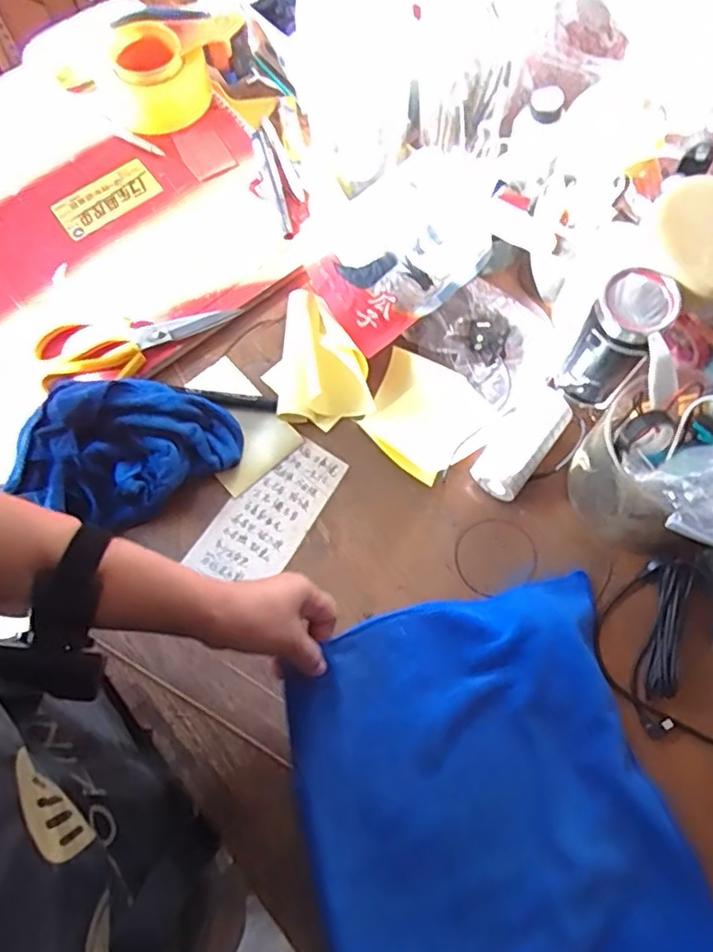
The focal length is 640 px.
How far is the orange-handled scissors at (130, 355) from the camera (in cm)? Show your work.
Opposite edges: (35, 346), (236, 316)
Actual size across the view ≈ 20.5 cm
Apparent size = sqrt((236 - 35)^2 + (346 - 316)^2) = 203 px
Depth = focal length * actual size / apparent size = 640 * 20.5 / 203 = 64.6 cm
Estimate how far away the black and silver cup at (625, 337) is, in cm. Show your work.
Opposite edges: (664, 274), (563, 394)
Actual size across the view ≈ 13.5 cm
Apparent size = sqrt((664 - 563)^2 + (394 - 274)^2) = 157 px
Depth = focal length * actual size / apparent size = 640 * 13.5 / 157 = 55.0 cm
